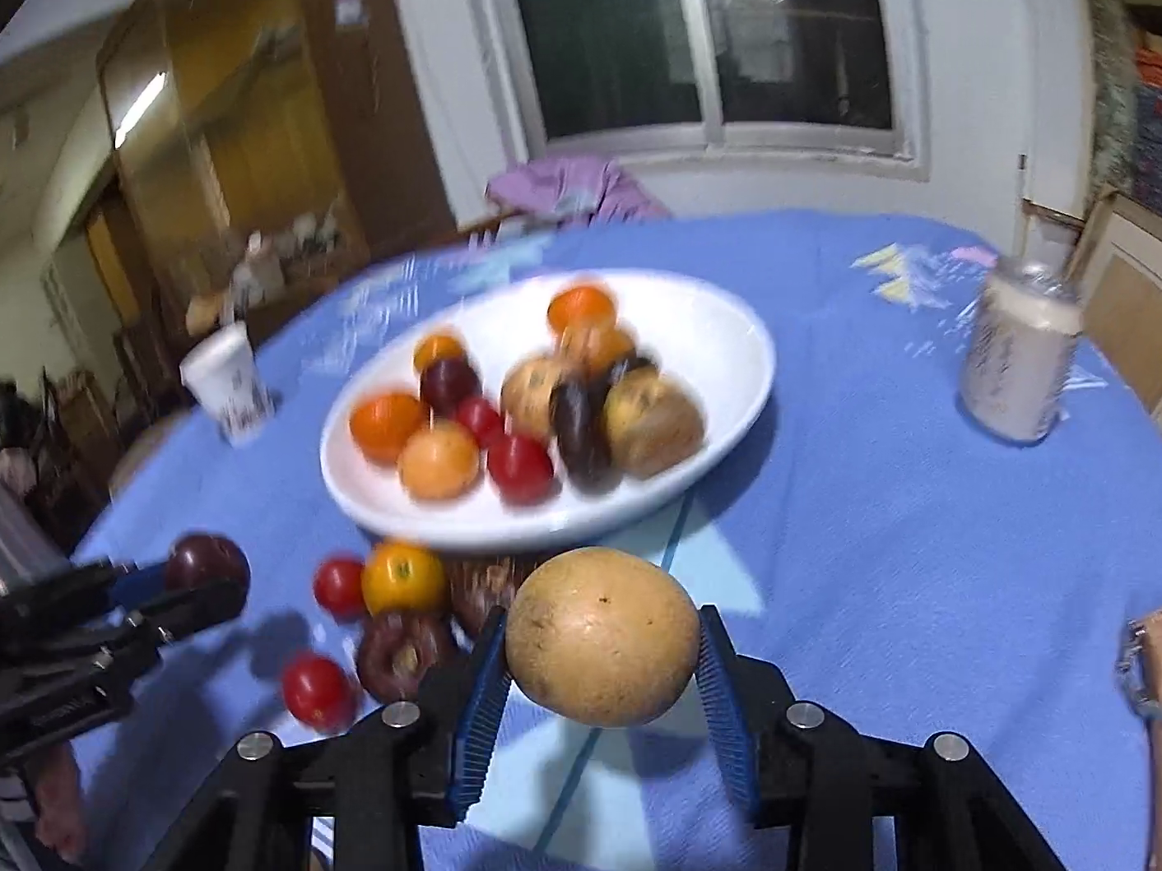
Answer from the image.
Question: After flipping this image so left swaps with right, is the dark fruit at column 403, row 644 on the left or right?
a. left
b. right
Answer: b. right

Question: If things can only be pushed rightward in the camera's view, which of the small tan round fruit at column 600, row 626 or the dark fruit at column 403, row 644 should be pushed to widen the gap between them?
a. the small tan round fruit
b. the dark fruit
Answer: a. the small tan round fruit

Question: Were both items moved onto the same ray from the camera without changing their distances, which would be the occluder, the small tan round fruit at column 600, row 626 or the dark fruit at column 403, row 644?
a. the small tan round fruit
b. the dark fruit
Answer: a. the small tan round fruit

Question: Suppose a depth-based mist overlay is applied to the picture. Which of the dark fruit at column 403, row 644 or the small tan round fruit at column 600, row 626 would be hidden more by the mist?
a. the small tan round fruit
b. the dark fruit
Answer: b. the dark fruit

